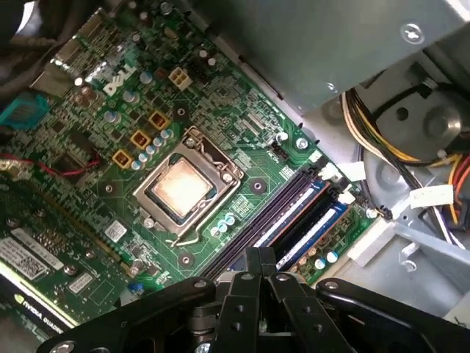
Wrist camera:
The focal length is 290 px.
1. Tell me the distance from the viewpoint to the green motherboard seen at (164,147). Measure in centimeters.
20 cm.
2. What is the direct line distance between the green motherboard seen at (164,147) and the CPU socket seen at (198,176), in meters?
0.03 m.
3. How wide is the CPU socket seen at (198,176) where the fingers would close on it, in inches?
3 in.
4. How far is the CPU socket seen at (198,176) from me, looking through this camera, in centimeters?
20 cm.
